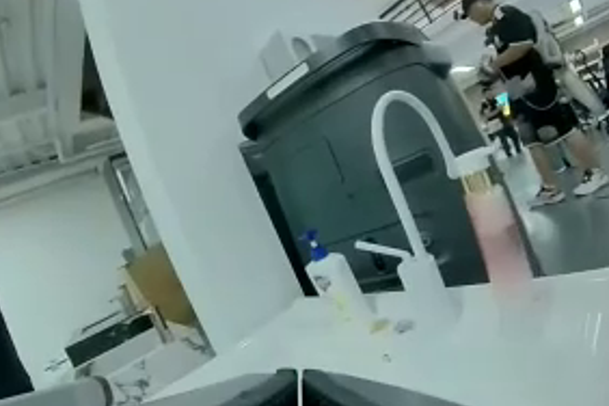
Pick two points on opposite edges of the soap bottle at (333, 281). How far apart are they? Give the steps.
Physical size ~ 19.1 cm
Edges: (309, 232), (354, 323)
Apparent size = sqrt((354 - 309)**2 + (323 - 232)**2) = 102 px
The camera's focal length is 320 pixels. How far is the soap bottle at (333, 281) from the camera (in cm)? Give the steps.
Distance from the camera = focal length * physical size / apparent size = 320 * 19.1 / 102 = 59.9 cm
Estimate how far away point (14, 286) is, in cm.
251.7
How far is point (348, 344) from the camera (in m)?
0.562
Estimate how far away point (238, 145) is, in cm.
90.4
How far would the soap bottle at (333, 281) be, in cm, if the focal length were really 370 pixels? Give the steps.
Distance from the camera = focal length * physical size / apparent size = 370 * 19.1 / 102 = 69.3 cm
